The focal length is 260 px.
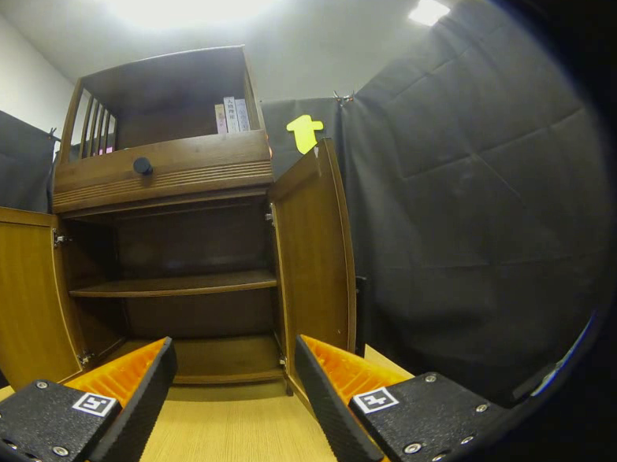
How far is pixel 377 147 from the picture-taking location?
1076 mm

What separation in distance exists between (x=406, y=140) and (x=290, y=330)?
885 mm

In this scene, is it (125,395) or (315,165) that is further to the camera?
(315,165)

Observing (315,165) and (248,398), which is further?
(248,398)

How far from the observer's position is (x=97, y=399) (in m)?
0.046

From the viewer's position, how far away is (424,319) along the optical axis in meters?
0.805

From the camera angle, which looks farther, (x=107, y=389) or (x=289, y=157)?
(x=289, y=157)

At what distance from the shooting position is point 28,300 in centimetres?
26.4

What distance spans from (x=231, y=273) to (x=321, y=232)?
1.629 ft

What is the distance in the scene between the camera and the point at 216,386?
0.575 metres

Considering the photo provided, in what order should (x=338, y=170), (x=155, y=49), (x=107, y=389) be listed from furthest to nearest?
1. (x=155, y=49)
2. (x=338, y=170)
3. (x=107, y=389)

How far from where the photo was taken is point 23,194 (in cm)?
65.3

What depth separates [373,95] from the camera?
1.058 m

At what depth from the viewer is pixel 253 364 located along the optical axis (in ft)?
2.075

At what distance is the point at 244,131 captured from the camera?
1.786 feet

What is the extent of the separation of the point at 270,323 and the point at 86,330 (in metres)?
0.660

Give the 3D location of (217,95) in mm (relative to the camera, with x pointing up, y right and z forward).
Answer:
(607, -317, 809)

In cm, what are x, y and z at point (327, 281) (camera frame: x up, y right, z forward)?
(-7.5, 2.8, 33.3)

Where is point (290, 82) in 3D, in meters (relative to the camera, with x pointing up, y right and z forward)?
(1.057, -0.041, 1.345)

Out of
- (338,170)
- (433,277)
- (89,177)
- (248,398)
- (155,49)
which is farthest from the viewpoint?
(155,49)

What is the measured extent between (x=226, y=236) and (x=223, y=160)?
411mm

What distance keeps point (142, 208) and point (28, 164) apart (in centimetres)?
119.5

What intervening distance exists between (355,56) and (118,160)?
5.579 ft
